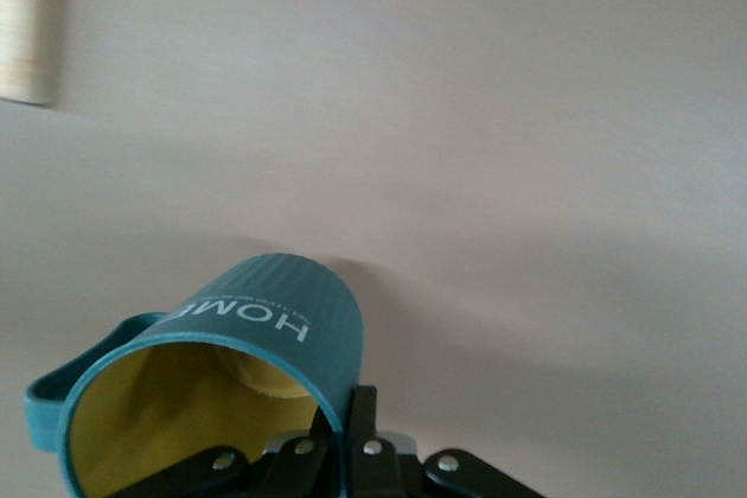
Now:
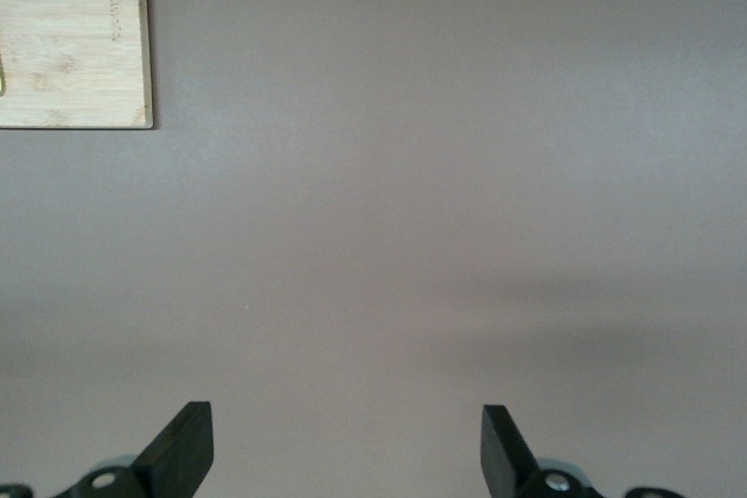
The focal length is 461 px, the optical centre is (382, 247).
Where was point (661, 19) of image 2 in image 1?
out of view
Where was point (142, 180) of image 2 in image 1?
[6, 196]
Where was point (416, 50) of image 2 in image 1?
[608, 58]
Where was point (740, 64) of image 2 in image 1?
out of view
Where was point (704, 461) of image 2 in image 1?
out of view
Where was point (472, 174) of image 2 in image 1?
[647, 341]
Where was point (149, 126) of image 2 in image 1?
[25, 97]
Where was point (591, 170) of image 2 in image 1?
out of view
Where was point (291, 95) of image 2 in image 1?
[316, 96]
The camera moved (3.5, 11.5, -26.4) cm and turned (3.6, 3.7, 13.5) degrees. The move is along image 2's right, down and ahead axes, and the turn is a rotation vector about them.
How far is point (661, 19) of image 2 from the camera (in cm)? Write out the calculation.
Same point in image 1: out of view, so can't triangulate
Depth ≈ 49.3 cm
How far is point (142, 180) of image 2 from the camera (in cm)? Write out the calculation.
Same point in image 1: (6, 196)
Lens distortion: small
Corrected for the turn = (6, 196) rotated by (-3.6, -3.7, -13.5) degrees = (-45, 321)
Disparity in x = -45 − 142 = -187 px
Pixels from centre = -45 − 382 = -427 px
Depth = (focal length × move right − pixels from centre × move ahead) / disparity = (461 × 3.5 − (-427) × (-26.4)) / (-187) = (1613.5 − 11272.8) / (-187) = -9659.3 / (-187) = 51.7 cm
